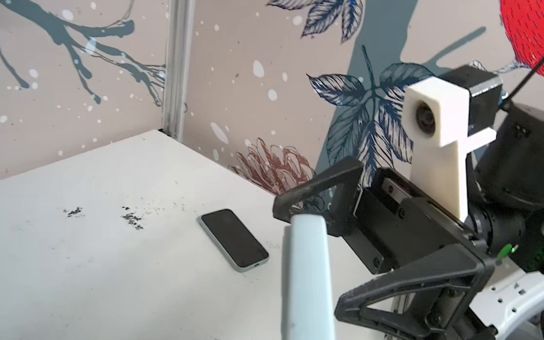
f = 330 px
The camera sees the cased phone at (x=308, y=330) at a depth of 6.4 centimetres.
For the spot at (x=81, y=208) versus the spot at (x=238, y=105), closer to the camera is the spot at (x=81, y=208).
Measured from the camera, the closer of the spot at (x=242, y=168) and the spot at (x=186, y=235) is the spot at (x=186, y=235).
